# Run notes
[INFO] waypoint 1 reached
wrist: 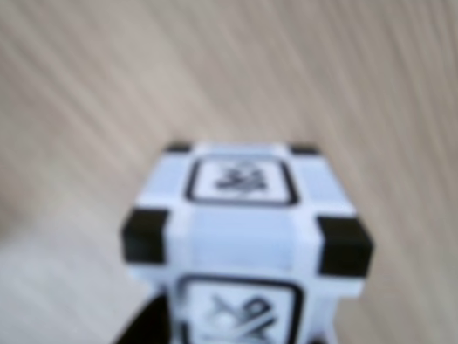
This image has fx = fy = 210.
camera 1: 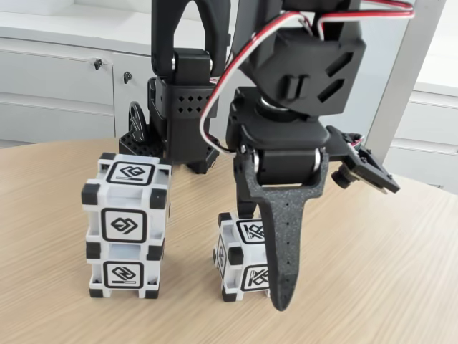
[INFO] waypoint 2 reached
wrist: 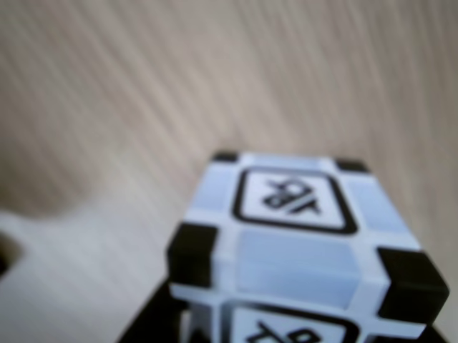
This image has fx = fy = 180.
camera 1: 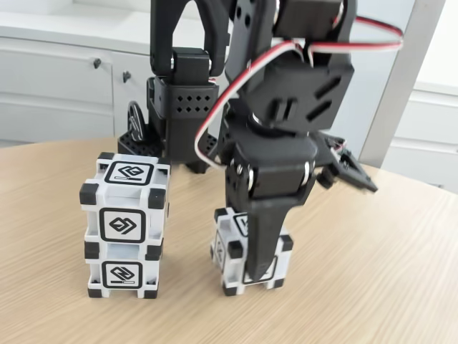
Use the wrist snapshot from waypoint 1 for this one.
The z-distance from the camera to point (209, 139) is 104mm.
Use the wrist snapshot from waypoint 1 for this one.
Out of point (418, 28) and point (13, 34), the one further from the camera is point (418, 28).
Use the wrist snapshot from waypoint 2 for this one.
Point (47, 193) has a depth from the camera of 95mm.
